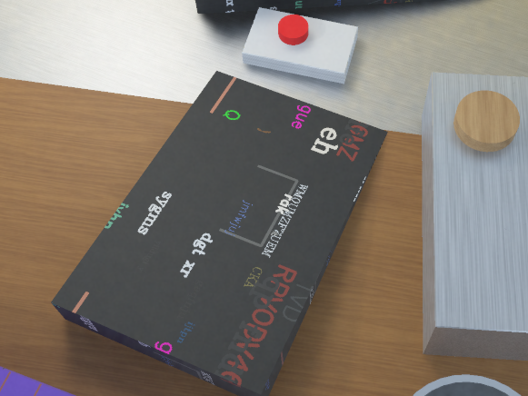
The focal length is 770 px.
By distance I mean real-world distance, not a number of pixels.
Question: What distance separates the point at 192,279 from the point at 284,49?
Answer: About 169 millimetres

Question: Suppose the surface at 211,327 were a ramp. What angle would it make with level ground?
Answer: About 8 deg

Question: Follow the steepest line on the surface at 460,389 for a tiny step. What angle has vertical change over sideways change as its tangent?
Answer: About 83 deg

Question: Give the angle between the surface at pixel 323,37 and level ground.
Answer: About 0 deg

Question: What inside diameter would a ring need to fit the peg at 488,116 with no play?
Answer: About 34 millimetres

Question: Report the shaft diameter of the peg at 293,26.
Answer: About 20 millimetres

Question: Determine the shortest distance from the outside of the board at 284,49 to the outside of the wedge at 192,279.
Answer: About 14 millimetres

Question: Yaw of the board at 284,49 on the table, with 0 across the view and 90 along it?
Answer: About 16 deg

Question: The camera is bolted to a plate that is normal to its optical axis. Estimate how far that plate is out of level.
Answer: About 28 deg

